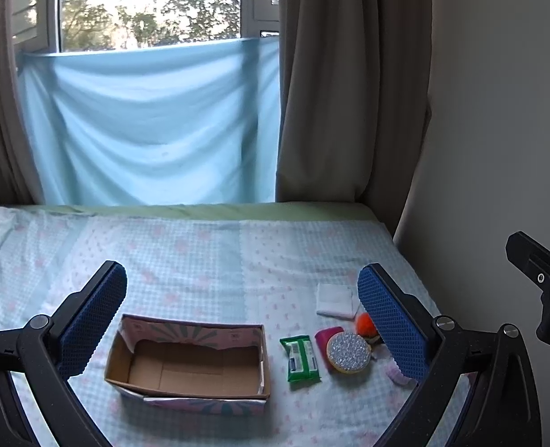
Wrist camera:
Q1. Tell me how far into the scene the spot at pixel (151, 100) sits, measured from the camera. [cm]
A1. Close to 97.3 cm.

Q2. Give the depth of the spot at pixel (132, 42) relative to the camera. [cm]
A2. It's about 83.6 cm away.

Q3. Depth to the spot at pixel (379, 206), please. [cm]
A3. Somewhere near 113.3 cm.

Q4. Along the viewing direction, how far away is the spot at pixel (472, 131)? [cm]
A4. Close to 67.3 cm.

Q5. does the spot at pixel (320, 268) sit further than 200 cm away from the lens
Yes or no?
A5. no

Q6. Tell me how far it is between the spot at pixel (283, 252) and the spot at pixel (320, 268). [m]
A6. I get 0.129 m.

